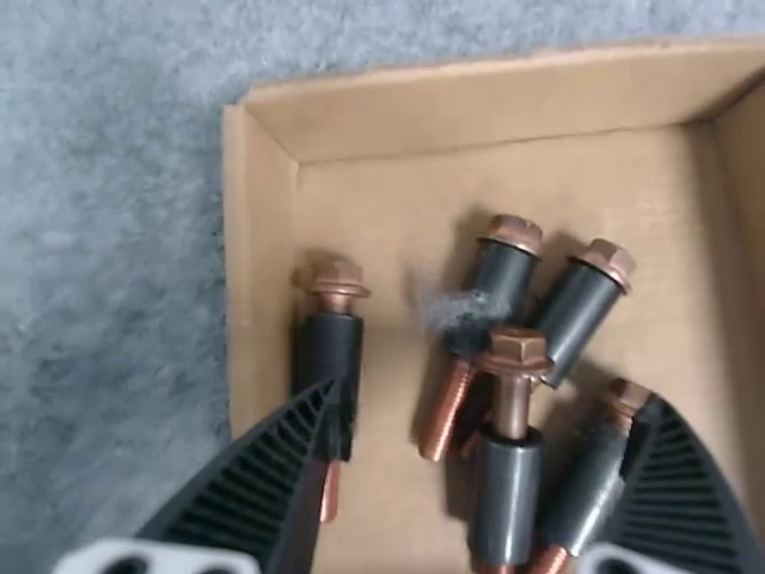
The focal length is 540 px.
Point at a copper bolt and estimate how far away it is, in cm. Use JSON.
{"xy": [436, 437], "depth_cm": 16.0}
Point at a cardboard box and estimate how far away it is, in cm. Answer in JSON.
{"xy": [625, 144], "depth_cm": 18.0}
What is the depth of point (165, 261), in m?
0.183
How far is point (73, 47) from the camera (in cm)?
19.9
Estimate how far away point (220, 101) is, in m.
0.191
